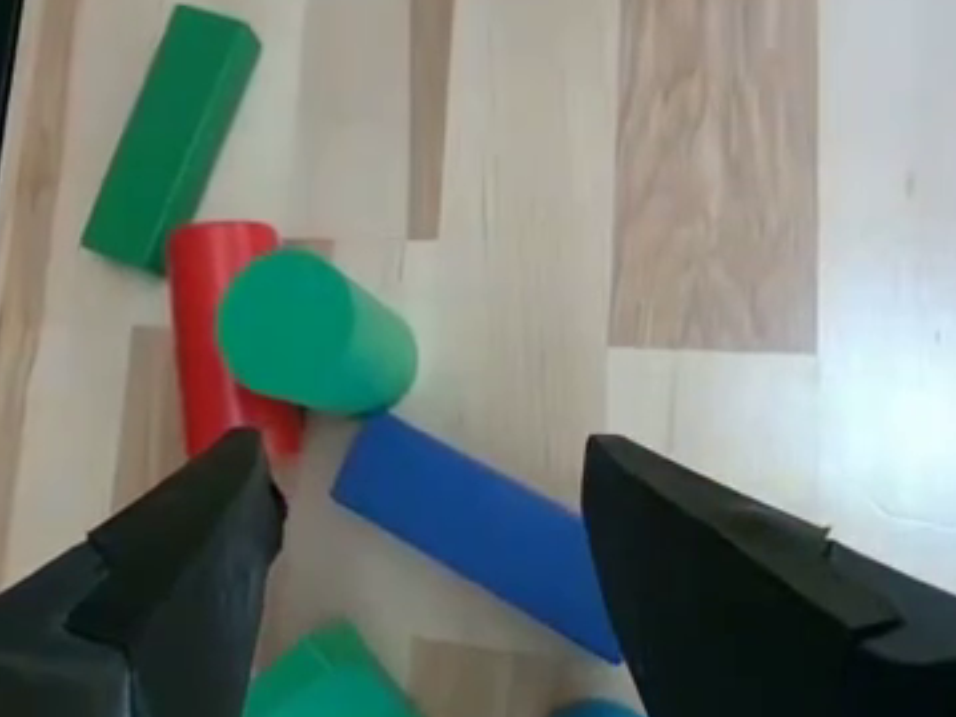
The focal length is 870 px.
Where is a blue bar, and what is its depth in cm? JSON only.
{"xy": [483, 534], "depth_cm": 19.6}
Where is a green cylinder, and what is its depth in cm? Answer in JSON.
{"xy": [315, 334], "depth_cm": 16.9}
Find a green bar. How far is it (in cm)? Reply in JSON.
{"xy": [171, 137], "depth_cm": 23.8}
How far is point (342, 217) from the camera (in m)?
0.235
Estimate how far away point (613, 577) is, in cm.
9.3
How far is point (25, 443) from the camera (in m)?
0.251
